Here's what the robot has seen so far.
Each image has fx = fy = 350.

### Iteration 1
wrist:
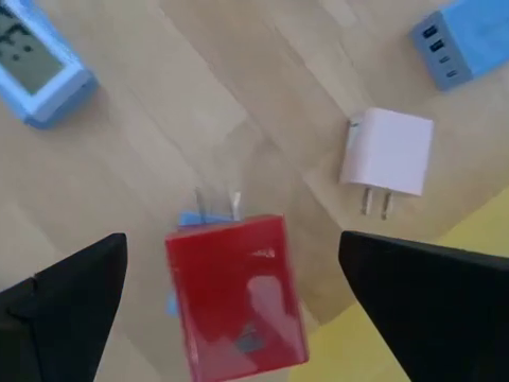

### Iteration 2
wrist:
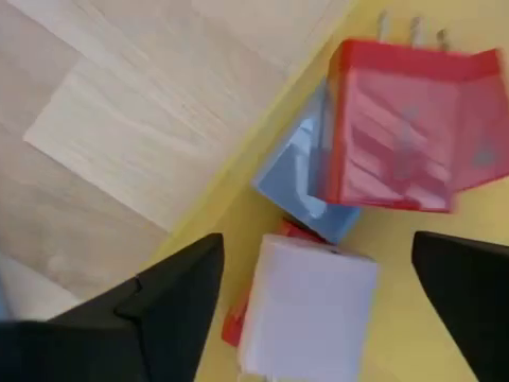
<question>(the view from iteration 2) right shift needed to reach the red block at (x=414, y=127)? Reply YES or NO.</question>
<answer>YES</answer>
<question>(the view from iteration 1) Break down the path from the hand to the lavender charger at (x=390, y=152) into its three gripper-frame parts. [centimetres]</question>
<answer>9.0 right, 0.9 up, 8.7 forward</answer>
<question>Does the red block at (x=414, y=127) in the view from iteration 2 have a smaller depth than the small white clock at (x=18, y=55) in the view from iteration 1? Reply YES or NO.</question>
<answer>YES</answer>
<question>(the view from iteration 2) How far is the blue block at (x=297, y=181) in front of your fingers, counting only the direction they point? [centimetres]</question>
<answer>3.0</answer>
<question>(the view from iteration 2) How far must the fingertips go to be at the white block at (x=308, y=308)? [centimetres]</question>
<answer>2.1</answer>
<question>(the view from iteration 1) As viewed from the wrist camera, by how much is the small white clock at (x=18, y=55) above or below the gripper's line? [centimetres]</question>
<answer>5.8 up</answer>
